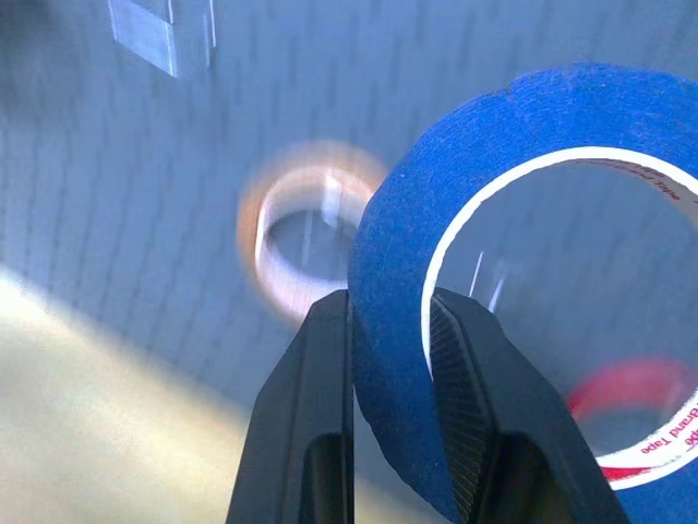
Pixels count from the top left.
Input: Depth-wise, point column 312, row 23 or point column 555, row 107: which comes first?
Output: Point column 555, row 107.
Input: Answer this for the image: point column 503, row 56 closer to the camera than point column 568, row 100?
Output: No.
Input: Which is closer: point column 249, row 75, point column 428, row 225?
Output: Point column 428, row 225.
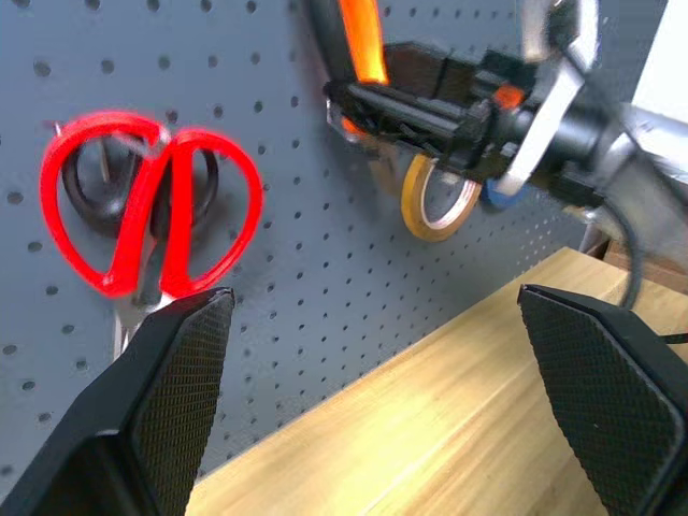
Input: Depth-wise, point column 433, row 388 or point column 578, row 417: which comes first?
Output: Point column 578, row 417.
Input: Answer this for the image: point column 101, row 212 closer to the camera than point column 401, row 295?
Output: Yes.
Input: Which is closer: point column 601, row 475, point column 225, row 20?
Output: Point column 601, row 475.
